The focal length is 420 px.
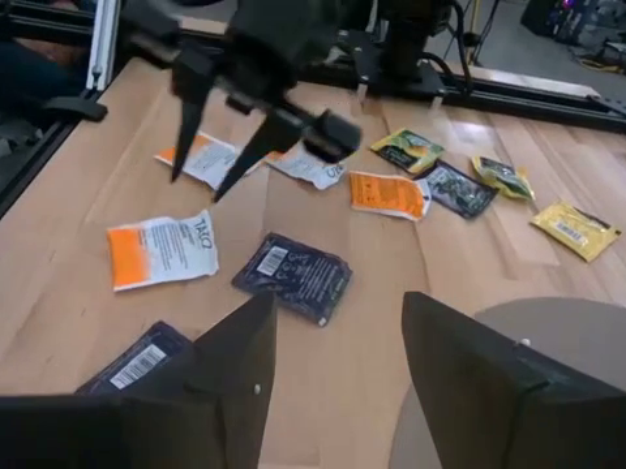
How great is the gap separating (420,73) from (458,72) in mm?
81

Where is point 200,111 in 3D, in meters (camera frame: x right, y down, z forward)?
(-0.078, -0.085, 0.291)

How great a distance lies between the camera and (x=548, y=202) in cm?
46.4

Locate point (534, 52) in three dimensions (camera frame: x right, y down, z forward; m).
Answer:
(1.964, -1.618, 3.786)

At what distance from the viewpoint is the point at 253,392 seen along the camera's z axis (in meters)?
0.08

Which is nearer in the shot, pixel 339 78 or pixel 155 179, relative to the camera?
pixel 155 179

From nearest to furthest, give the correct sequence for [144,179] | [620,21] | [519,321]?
[519,321] → [144,179] → [620,21]

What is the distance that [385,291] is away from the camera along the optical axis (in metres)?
0.33

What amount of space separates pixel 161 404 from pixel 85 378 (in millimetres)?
242

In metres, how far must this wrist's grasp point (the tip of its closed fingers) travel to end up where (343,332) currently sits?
0.19

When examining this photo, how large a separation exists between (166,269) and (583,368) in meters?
0.31

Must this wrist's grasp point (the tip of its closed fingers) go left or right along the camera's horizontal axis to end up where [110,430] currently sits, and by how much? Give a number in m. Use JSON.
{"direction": "left", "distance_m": 0.025}

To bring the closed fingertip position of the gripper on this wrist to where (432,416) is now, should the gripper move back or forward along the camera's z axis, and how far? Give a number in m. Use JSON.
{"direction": "back", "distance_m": 0.019}

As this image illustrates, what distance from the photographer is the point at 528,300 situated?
34.8 cm

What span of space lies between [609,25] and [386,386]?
5.39m

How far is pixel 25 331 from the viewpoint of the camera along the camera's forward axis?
252mm

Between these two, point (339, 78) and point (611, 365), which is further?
point (339, 78)

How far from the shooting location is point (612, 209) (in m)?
0.48

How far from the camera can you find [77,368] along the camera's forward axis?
242 millimetres

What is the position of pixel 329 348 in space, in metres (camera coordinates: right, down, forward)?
(0.011, 0.076, 0.282)

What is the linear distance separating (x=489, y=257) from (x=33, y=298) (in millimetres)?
358

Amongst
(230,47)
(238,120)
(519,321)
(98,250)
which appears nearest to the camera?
(230,47)

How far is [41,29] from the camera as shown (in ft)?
1.79

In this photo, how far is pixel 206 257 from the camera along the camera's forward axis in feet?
1.05

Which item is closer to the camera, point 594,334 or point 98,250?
point 98,250

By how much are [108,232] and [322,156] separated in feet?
0.59

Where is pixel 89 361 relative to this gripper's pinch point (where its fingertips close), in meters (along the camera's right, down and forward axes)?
(-0.141, 0.056, 0.137)
